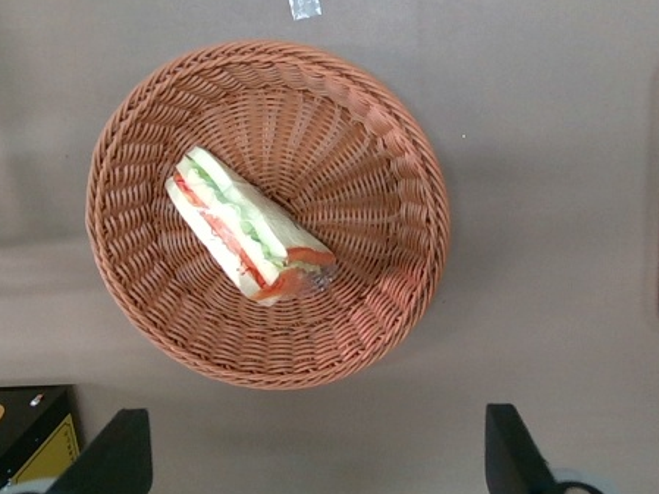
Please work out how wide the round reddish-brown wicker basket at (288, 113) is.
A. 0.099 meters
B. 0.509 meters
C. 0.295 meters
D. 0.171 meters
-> C.
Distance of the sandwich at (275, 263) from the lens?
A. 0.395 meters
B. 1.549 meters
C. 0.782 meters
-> A.
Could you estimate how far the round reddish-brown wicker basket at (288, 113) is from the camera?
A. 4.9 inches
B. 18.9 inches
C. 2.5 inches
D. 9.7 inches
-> B.
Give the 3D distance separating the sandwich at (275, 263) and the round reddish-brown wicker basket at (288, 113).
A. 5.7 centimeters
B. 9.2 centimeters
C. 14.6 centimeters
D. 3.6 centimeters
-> C.
